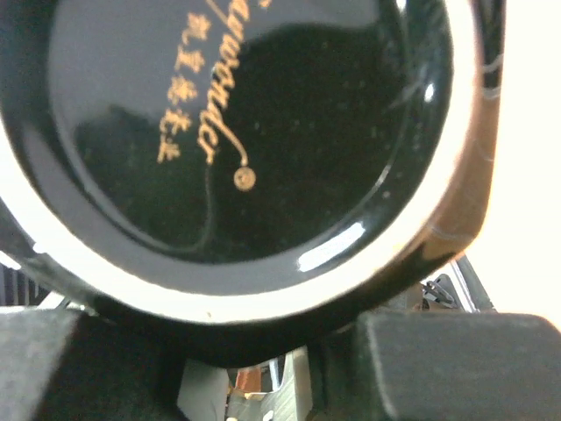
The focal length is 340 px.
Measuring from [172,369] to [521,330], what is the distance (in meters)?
0.053

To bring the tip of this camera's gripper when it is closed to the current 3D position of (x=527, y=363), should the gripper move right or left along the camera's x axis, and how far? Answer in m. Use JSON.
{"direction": "right", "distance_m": 0.029}

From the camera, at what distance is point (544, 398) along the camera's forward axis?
0.029 metres

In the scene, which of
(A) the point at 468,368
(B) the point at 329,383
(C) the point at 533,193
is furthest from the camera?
(C) the point at 533,193

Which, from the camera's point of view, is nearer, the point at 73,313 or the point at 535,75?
the point at 73,313

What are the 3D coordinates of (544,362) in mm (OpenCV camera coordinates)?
(24, 14, 31)

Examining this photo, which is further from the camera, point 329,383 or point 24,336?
point 329,383

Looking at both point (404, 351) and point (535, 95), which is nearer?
point (404, 351)

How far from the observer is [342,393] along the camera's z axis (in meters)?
0.050

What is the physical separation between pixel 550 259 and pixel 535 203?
0.308 ft

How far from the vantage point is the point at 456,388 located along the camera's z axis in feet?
0.097

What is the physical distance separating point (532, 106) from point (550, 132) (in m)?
0.080

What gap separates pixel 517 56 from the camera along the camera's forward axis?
60.5 cm

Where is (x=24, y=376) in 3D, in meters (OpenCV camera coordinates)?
(-0.023, 0.015, 0.030)

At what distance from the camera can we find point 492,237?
54.7cm

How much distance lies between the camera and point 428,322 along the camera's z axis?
3.3 cm

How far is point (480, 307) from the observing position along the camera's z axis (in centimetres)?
51.7

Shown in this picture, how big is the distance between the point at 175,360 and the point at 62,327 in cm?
3.2

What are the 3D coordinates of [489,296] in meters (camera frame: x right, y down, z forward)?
(0.317, 0.133, 0.506)

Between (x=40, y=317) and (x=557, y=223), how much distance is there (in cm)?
57.2

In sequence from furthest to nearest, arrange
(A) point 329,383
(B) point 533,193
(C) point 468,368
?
1. (B) point 533,193
2. (A) point 329,383
3. (C) point 468,368

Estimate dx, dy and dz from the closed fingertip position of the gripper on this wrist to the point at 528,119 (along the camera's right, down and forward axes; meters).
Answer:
(0.430, -0.169, 0.422)

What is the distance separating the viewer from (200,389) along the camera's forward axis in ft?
0.259

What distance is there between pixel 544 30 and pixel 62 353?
0.780 metres

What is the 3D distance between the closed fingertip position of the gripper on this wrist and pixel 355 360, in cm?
10.9

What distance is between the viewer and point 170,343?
56 mm

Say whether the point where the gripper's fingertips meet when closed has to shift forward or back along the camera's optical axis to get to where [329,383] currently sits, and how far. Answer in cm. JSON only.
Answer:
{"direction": "back", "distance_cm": 9.1}
